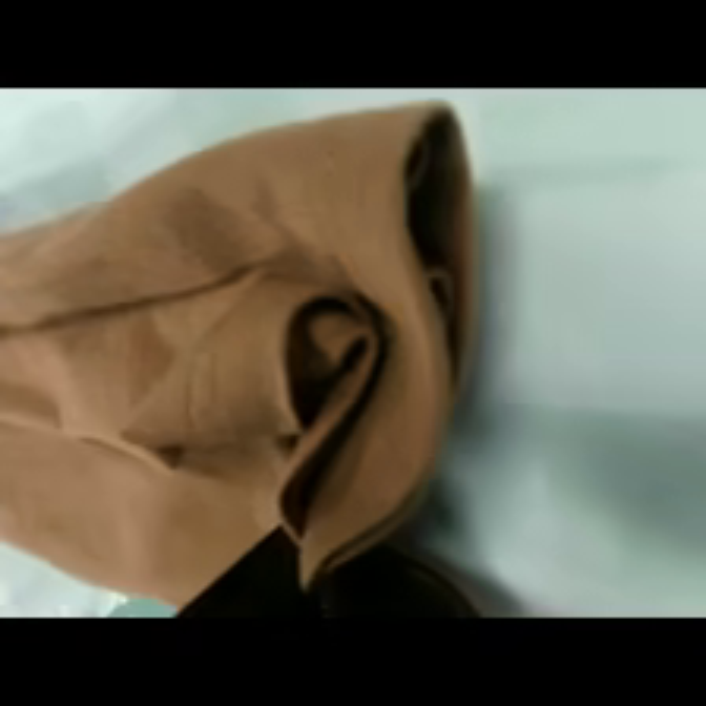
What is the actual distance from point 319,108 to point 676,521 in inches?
4.36

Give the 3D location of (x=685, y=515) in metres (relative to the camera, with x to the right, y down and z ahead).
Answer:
(0.073, 0.024, 0.140)

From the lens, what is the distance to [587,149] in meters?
0.119

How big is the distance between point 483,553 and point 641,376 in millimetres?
68

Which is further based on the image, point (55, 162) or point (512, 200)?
point (55, 162)

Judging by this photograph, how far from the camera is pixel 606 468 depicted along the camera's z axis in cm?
14.7

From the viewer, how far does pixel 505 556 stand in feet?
0.584

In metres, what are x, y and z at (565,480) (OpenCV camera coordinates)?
(0.056, 0.019, 0.155)

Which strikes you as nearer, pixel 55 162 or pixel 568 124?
pixel 568 124

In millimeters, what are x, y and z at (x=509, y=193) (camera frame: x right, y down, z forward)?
(37, -37, 133)

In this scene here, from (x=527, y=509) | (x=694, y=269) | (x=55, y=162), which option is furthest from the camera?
(x=55, y=162)

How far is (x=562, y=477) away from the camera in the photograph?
0.511 ft

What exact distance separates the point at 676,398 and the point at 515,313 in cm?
3.3

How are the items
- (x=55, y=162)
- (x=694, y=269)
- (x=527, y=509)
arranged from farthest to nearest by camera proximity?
(x=55, y=162), (x=527, y=509), (x=694, y=269)

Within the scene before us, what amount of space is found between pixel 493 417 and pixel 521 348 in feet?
0.065

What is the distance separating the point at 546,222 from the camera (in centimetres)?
12.9

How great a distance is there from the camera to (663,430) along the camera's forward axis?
0.135m

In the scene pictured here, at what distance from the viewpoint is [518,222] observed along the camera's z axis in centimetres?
13.5

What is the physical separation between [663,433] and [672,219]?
4.1 centimetres

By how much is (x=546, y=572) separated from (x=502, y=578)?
0.54 inches

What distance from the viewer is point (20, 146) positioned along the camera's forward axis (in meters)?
0.243

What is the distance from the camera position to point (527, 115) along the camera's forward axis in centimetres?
12.4

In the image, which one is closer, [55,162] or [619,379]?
[619,379]
